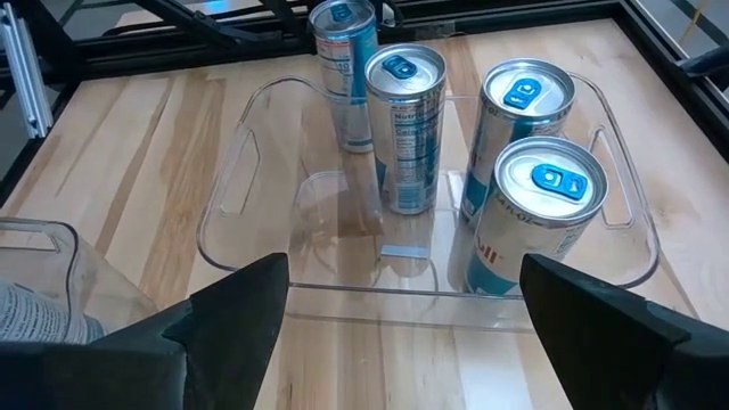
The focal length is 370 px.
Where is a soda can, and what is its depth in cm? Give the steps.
Position in the image: (548, 188)
Edge pixels: (484, 205), (581, 233)
Size in the image = √((581 − 484)² + (233 − 205)²) = 101 px
Actual size ≈ 4.7 cm
Distance = focal length × actual size / size in the image = 370 × 4.7 / 101 = 17.2 cm
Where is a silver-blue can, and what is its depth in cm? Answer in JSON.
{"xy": [343, 22], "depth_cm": 28.2}
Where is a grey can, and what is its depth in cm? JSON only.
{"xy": [527, 89], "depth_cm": 21.6}
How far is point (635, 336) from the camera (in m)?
0.066
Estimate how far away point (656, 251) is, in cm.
29.4
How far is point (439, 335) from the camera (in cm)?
27.5
